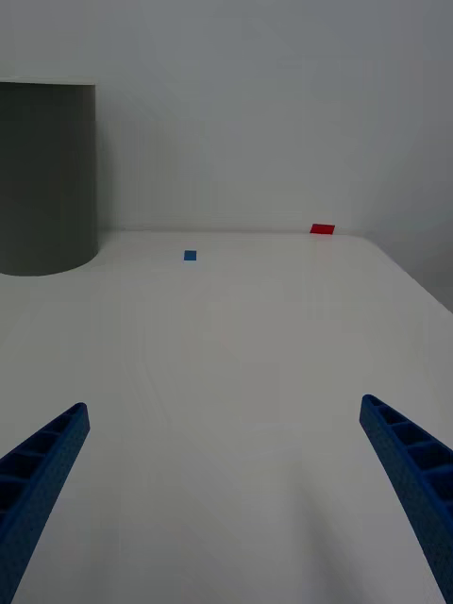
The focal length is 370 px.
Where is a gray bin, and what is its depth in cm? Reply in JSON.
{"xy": [42, 180], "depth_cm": 45.0}
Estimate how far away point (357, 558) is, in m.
0.210
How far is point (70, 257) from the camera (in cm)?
52.2
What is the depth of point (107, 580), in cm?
20.3
